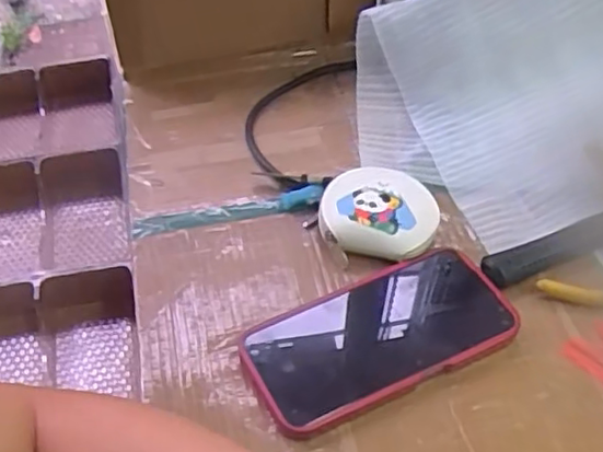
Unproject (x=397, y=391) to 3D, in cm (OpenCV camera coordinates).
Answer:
(5.7, 9.9, 41.4)

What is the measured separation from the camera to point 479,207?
1.715 ft

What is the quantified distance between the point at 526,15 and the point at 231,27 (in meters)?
0.259

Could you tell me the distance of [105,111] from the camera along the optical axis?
0.761m

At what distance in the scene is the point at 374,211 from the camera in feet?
1.577

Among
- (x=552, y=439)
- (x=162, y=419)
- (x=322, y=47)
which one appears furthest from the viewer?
(x=322, y=47)

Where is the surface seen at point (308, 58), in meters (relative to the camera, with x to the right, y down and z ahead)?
(0.005, -0.154, 0.653)

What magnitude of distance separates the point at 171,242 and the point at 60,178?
0.220 metres

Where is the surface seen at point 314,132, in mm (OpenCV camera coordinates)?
(10, -77, 583)

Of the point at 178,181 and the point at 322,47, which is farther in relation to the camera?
the point at 322,47

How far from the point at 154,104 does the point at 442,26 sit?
25.3cm

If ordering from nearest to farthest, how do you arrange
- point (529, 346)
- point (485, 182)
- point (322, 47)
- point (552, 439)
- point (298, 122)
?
point (552, 439)
point (529, 346)
point (485, 182)
point (298, 122)
point (322, 47)

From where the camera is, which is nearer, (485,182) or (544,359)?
(544,359)

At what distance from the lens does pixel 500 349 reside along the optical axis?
0.436m

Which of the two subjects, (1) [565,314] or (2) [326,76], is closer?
(1) [565,314]

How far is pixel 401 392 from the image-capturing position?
414mm

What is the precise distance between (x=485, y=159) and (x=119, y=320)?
0.323 m

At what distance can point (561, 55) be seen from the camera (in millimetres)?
533

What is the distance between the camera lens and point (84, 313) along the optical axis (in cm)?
58.9

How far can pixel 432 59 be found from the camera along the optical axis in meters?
0.546

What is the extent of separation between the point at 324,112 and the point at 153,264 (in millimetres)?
210

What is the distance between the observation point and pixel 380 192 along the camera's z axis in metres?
0.494

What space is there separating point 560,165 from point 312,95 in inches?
8.51
